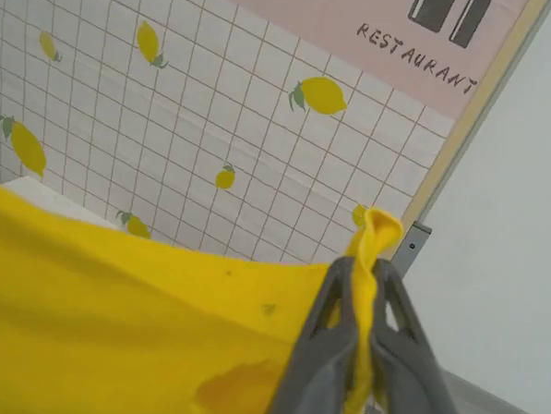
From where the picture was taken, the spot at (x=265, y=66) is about 675 millimetres away.
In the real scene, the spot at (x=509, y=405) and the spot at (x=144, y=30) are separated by 1020 millimetres, point to point.
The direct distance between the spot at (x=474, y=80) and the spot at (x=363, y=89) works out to 149 millimetres.
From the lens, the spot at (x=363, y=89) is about 630 millimetres away.
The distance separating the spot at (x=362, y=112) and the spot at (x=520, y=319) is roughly 547 millimetres.
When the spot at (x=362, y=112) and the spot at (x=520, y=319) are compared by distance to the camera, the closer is the spot at (x=362, y=112).
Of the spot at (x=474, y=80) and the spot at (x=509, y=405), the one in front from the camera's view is the spot at (x=474, y=80).
